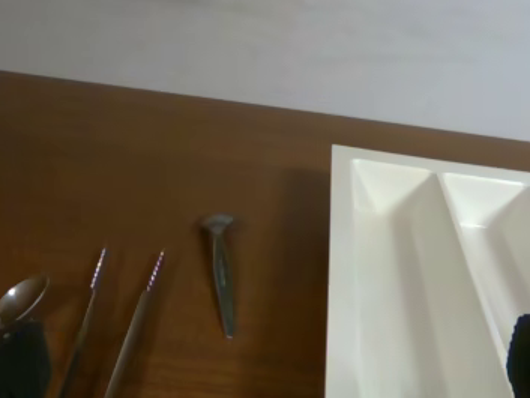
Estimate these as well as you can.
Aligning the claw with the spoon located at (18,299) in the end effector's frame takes 16.6 centimeters to the left and 13.5 centimeters down.
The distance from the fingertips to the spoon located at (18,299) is 27.2 centimeters.
